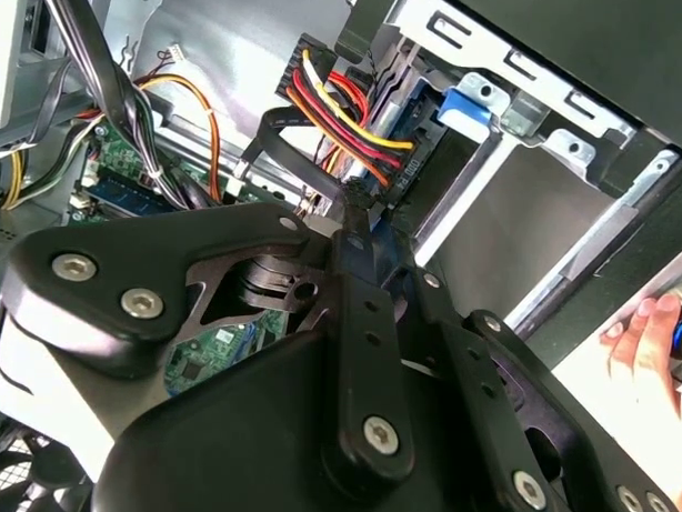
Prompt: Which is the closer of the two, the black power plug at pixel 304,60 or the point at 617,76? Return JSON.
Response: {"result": "point at 617,76"}

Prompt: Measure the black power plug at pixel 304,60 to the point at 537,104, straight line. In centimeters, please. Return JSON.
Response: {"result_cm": 8.1}

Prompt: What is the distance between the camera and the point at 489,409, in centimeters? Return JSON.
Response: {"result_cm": 7.9}

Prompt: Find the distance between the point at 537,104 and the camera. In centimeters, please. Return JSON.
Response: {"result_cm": 14.4}

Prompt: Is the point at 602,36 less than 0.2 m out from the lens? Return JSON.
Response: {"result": true}

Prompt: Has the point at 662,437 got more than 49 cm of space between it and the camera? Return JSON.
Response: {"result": false}

